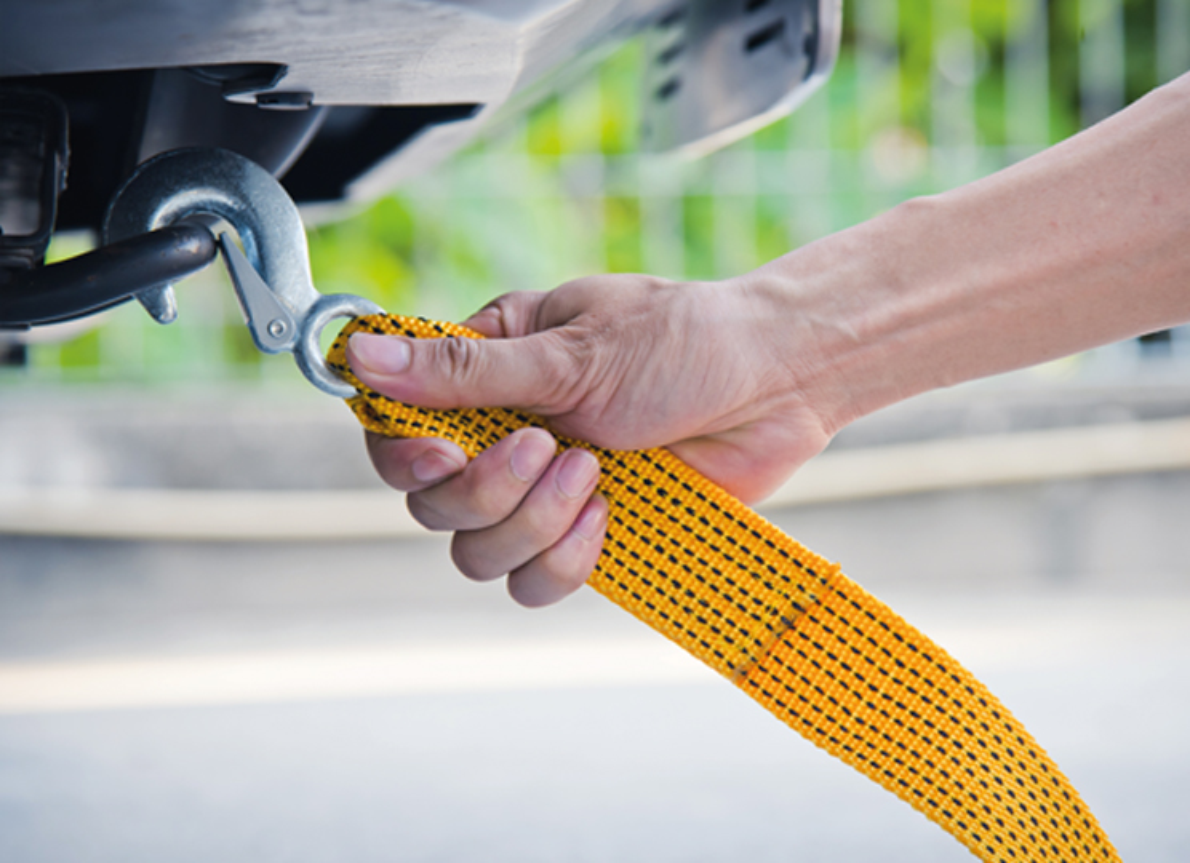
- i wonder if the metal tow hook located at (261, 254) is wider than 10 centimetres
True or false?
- False
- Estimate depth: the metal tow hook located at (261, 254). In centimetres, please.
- 51.4 centimetres
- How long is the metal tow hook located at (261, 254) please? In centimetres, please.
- 9.0 centimetres
